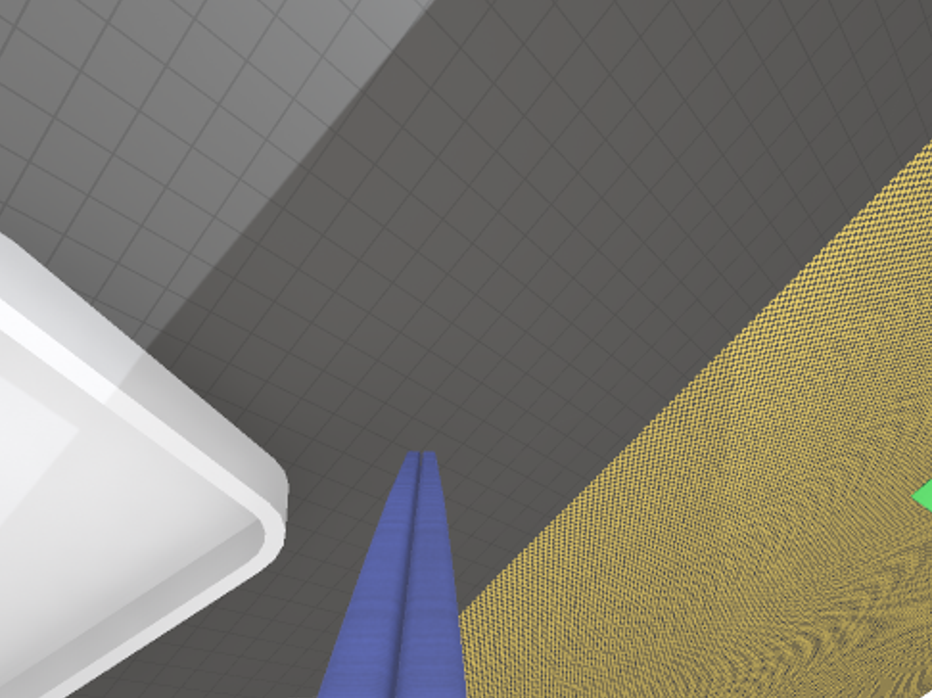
sideways offset the tray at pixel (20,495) vs gripper
(Unit: centimeters)
Answer: 10.1 left
What side-to-side motion aligns the claw with the spot at pixel (796,66) (centimeters)?
Answer: 10.3 right
How far must the end effector travel sideways and vertically to aim directly at the spot at pixel (516,20) (centimeters)?
Answer: 2.5 right; 11.1 up
Does the robot need to move its hand up or down, as its camera sees things, to point at the spot at pixel (796,66)?
Answer: up
